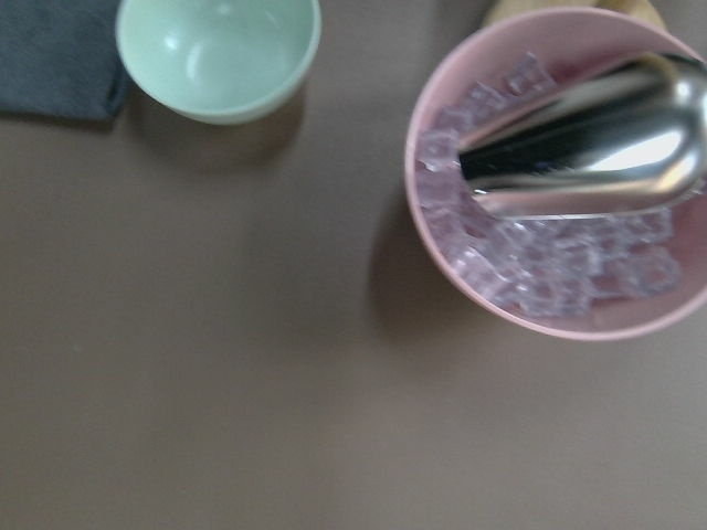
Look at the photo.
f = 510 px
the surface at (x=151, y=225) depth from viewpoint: 37.9 centimeters
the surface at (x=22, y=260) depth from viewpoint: 37.5 centimeters
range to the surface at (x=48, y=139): 38.7 centimeters
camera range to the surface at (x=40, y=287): 37.1 centimeters
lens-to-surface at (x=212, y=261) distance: 37.4 centimeters
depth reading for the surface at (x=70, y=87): 38.8 centimeters
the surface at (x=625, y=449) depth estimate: 34.9 centimeters
